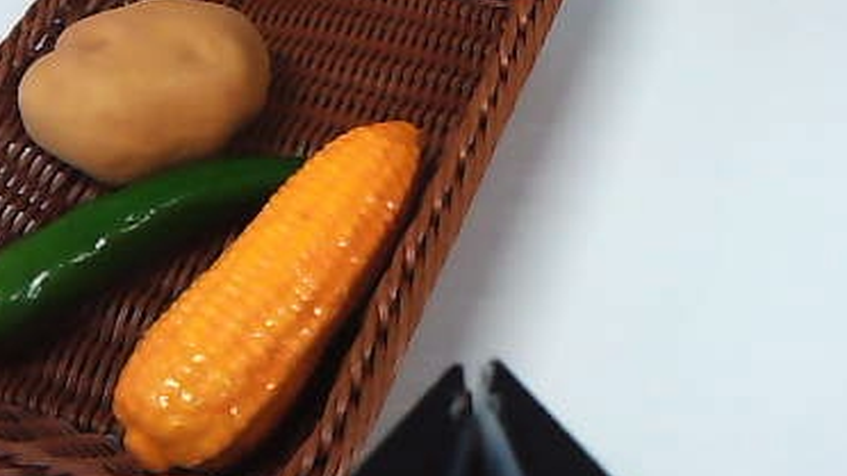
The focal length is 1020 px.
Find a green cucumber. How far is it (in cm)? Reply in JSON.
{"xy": [96, 247], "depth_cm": 34.9}
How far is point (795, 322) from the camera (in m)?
0.36
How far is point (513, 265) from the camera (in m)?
0.39
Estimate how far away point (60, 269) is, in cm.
34.0
